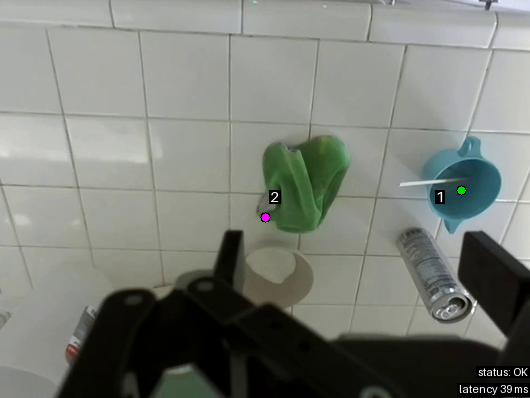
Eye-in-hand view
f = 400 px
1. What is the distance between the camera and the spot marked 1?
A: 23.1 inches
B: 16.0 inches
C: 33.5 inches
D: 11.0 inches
A
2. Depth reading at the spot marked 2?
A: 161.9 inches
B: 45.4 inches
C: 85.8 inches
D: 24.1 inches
D
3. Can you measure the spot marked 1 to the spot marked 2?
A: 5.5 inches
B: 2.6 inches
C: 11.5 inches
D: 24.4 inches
C
